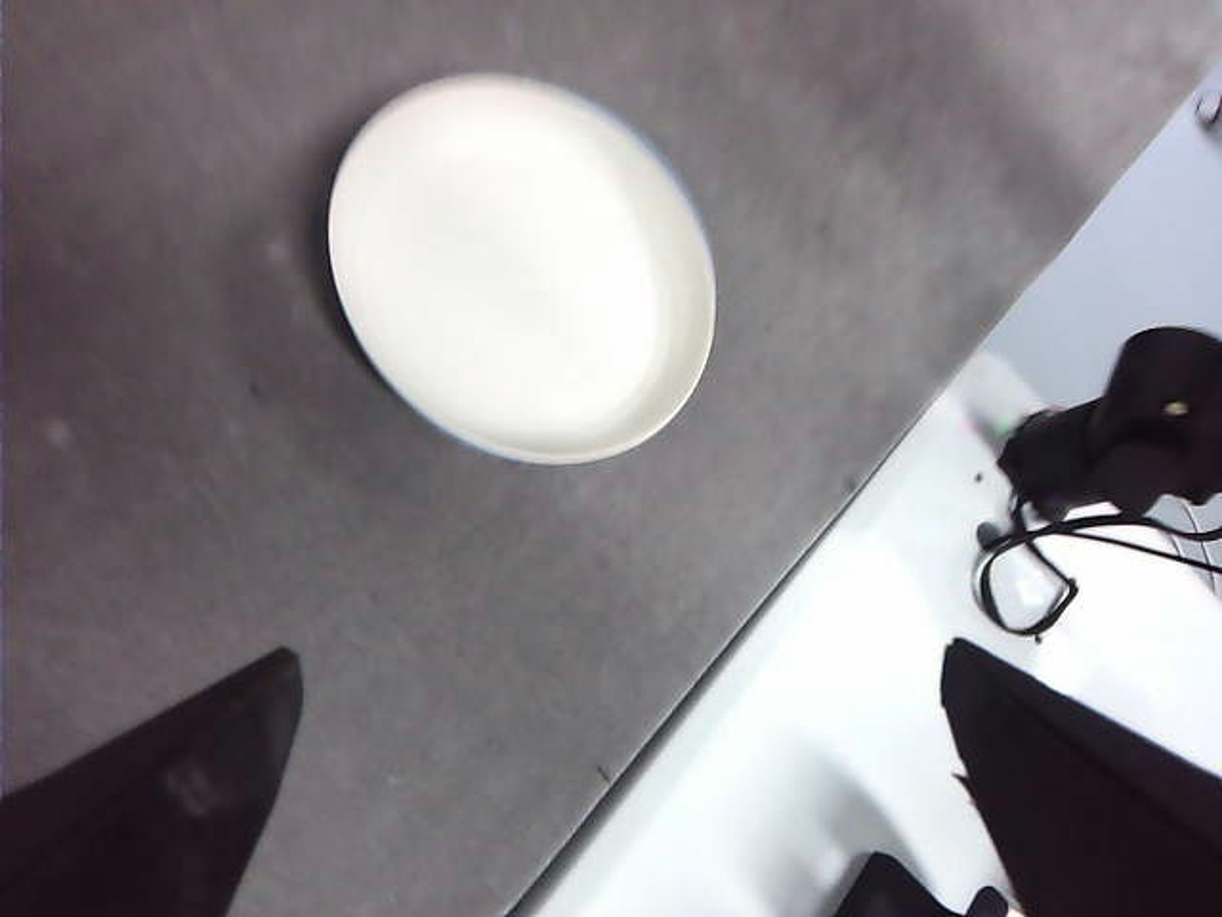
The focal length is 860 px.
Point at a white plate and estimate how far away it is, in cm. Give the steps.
Pixel: (524, 266)
Endpoints: (372, 117), (671, 416)
Apparent span = sqrt((671 - 372)^2 + (416 - 117)^2) = 423 px
Actual span ≈ 20.6 cm
Distance = focal length * actual span / apparent span = 860 * 20.6 / 423 = 41.9 cm
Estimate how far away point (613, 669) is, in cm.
44.2
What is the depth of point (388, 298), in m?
0.43
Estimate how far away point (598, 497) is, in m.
0.46
